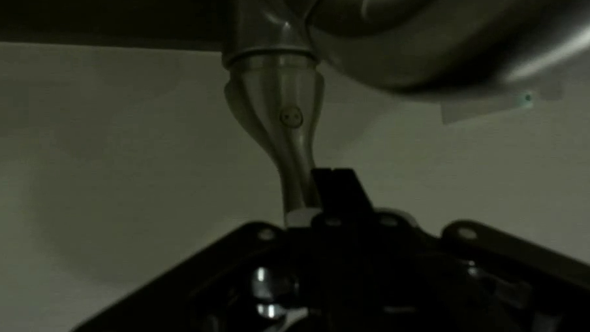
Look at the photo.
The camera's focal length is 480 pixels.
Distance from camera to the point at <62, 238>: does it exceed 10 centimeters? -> yes
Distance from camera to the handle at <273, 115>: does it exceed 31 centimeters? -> no
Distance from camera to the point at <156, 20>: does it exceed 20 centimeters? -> yes
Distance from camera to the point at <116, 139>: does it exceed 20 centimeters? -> yes
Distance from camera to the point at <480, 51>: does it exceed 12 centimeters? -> no
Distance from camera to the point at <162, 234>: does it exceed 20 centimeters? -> yes
